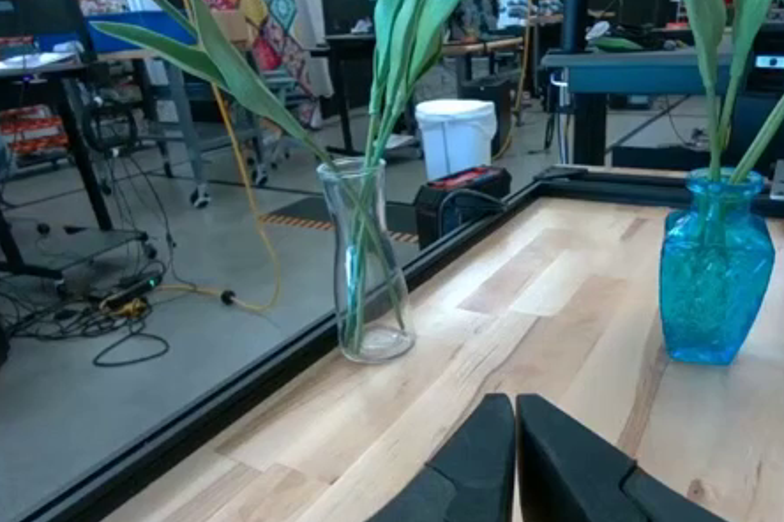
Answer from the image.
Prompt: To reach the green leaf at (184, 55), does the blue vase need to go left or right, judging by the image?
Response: left

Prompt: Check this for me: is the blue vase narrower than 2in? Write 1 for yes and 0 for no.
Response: 0

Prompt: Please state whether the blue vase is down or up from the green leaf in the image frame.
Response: down

